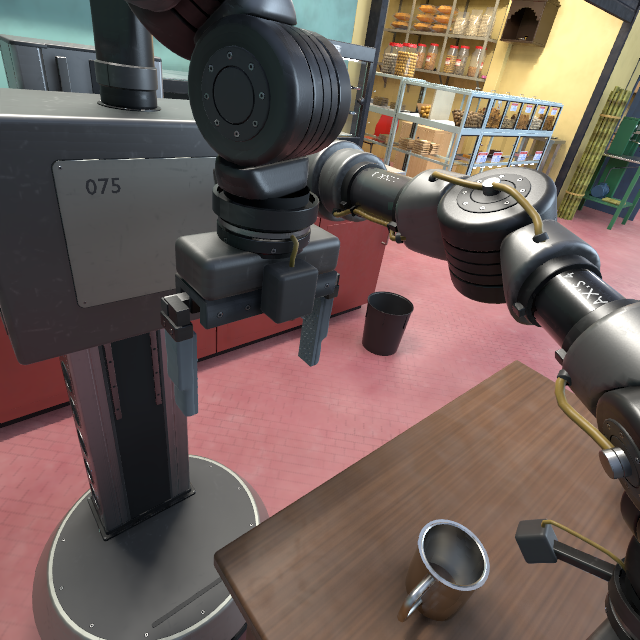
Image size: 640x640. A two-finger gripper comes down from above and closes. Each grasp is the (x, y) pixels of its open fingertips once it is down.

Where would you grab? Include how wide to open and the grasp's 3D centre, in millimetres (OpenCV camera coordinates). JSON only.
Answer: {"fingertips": [[407, 561], [483, 596]], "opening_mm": 90, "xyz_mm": [145, 300, 489]}

